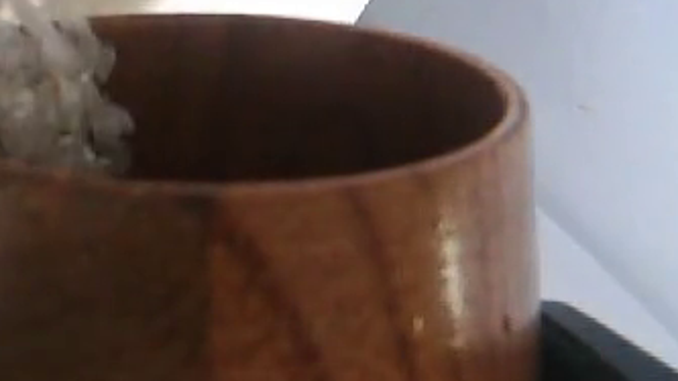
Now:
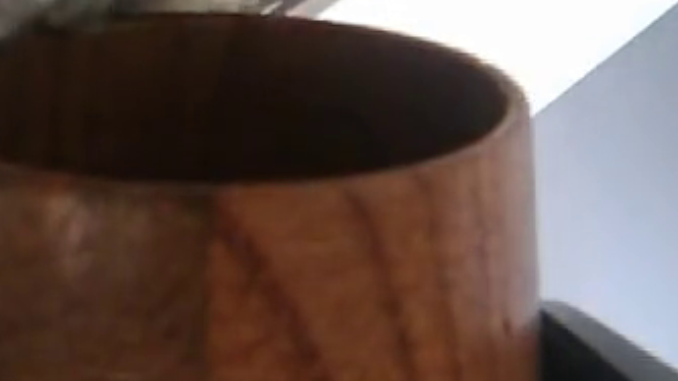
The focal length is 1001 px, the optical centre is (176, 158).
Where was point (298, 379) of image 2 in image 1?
moved
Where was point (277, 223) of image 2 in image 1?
moved
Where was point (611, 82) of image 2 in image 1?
out of view
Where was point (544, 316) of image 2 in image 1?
on the gripper
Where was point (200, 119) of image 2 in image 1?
moved
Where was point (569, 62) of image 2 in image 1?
out of view
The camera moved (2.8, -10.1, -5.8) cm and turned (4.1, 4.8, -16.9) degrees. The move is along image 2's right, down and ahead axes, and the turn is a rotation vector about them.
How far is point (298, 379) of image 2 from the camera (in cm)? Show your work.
Same point in image 1: it moved, so can't triangulate
Estimated depth ≈ 7.8 cm
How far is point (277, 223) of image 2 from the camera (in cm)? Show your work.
Same point in image 1: it moved, so can't triangulate
Estimated depth ≈ 7.6 cm
